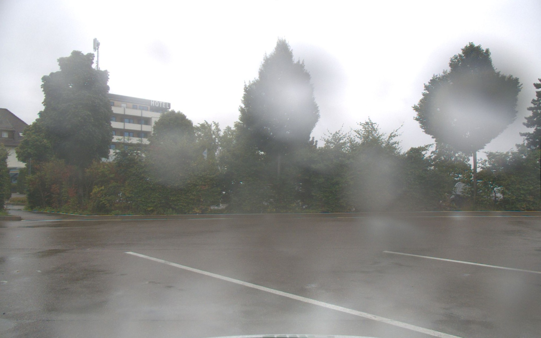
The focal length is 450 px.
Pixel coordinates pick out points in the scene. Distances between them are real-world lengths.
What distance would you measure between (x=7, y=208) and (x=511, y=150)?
1947cm

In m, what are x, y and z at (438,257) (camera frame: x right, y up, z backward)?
(2.88, -1.53, -8.04)

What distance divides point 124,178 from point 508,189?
14.8 meters

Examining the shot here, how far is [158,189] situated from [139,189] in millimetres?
713

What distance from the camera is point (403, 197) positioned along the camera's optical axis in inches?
686

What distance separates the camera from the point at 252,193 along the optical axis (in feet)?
57.4

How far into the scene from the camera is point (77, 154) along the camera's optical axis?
67.7 ft

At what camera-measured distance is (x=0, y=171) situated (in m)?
17.0

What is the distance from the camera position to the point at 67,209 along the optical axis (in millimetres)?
19064

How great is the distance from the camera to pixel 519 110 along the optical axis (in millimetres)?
17483

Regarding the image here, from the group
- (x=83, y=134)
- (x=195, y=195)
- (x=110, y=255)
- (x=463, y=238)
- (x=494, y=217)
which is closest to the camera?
(x=110, y=255)

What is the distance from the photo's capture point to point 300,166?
1809 cm

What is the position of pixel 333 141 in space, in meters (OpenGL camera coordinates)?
(2.32, 0.95, -18.14)

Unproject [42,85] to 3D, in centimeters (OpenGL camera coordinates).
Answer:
(-1045, 348, -2049)

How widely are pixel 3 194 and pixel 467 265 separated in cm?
1619

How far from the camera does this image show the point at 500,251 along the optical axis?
335 inches

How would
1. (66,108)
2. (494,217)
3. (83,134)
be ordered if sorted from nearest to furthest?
(494,217) < (66,108) < (83,134)

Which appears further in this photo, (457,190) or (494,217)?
(457,190)

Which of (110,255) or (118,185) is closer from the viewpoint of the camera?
(110,255)

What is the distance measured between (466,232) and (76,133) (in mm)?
16437

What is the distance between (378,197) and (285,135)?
4.17 meters

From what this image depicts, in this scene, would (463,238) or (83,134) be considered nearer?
(463,238)

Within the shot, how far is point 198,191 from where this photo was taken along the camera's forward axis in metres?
17.3
